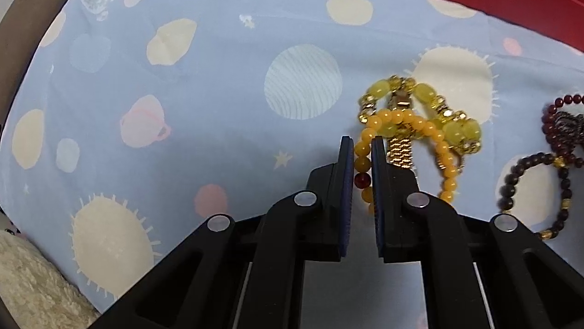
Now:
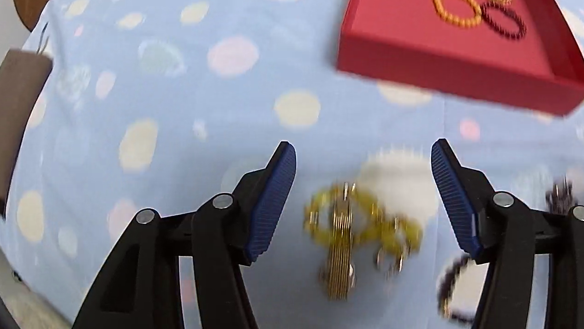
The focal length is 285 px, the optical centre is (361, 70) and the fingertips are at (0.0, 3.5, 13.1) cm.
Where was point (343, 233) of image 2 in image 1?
[403, 124]
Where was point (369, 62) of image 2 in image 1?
out of view
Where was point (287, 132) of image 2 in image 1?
[340, 28]
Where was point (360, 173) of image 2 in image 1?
[416, 68]
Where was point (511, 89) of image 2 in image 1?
[548, 14]
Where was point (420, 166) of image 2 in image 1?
[472, 68]
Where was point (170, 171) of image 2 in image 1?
[208, 63]
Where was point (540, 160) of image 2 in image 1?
[578, 82]
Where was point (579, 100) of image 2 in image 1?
out of view
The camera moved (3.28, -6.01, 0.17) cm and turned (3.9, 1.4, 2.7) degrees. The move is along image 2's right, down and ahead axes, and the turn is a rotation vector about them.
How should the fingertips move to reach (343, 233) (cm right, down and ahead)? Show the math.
Match in image 1: (403, 124)
Lens distortion: too large to triangulate
Estimated depth ~ 15.5 cm
Right of the camera ~ -1.1 cm
Down from the camera ~ 10.0 cm
From the fingertips = (right, down, depth) - fingertips = (-1.1, 10.0, 15.5) - (0.0, 3.5, 13.1) = (-1.1, 6.5, 2.4) cm
Would the fingertips close on that exact spot? no
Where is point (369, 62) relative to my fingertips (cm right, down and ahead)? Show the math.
Match in image 1: out of view, so can't triangulate
Estimated depth ~ 21.9 cm
Right of the camera = (x - centre x) * depth / focal length = (369 - 361) * 21.9 / 285 = 0.6 cm
Down from the camera = (y - centre y) * depth / focal length = (62 - 70) * 21.9 / 285 = -0.6 cm
From the fingertips = (right, down, depth) - fingertips = (0.6, -0.6, 21.9) - (0.0, 3.5, 13.1) = (0.6, -4.1, 8.8) cm
Would the fingertips close on that exact spot? no
